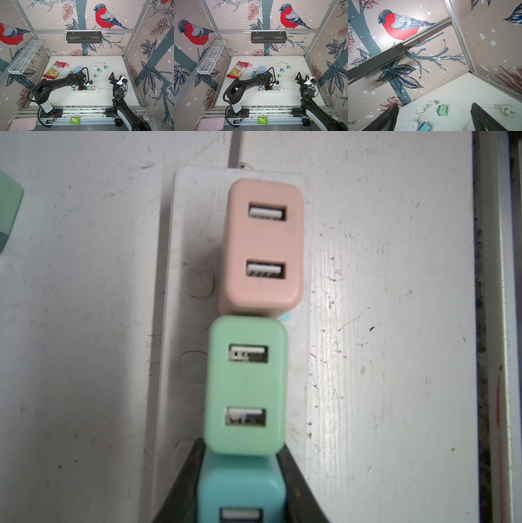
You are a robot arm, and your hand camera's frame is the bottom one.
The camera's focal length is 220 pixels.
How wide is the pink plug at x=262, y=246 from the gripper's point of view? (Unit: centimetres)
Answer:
I'd estimate 2.6 centimetres.
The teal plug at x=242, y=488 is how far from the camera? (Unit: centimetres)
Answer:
The depth is 6.3 centimetres.
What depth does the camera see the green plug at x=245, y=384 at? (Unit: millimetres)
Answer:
It's 69 millimetres away.
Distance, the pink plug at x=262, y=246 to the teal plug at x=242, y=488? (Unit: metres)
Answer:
The distance is about 0.068 metres.
